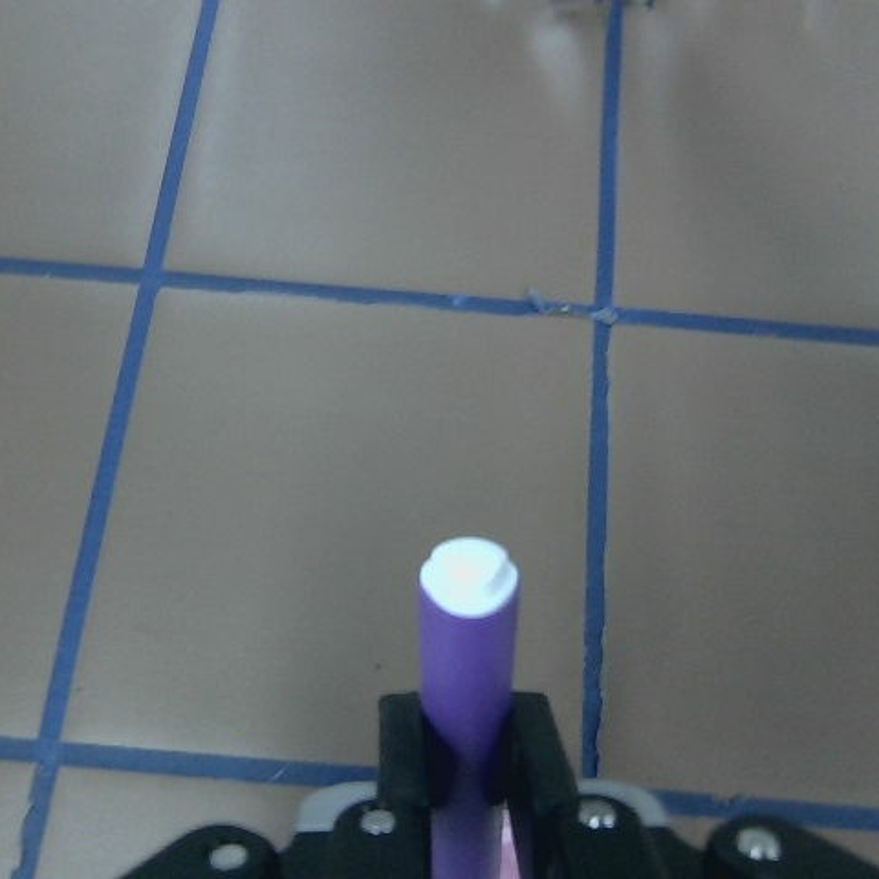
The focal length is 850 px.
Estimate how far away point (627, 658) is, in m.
0.397
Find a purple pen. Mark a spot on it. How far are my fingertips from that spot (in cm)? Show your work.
Where the fingertips would meet: pixel (462, 747), depth ≈ 16.0 cm
Purple pen: pixel (467, 575), depth ≈ 12.6 cm
Forward = object depth − fingertip depth = 12.6 − 16.0 = -3.4 cm
Right of the fingertips ≈ -0.2 cm
Down from the fingertips ≈ -3.8 cm
Distance = √(forward² + right² + down²) = √((-3.4)² + (-0.2)² + (-3.8)²) = 5.1 cm
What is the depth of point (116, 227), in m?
0.468
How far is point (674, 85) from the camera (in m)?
0.506
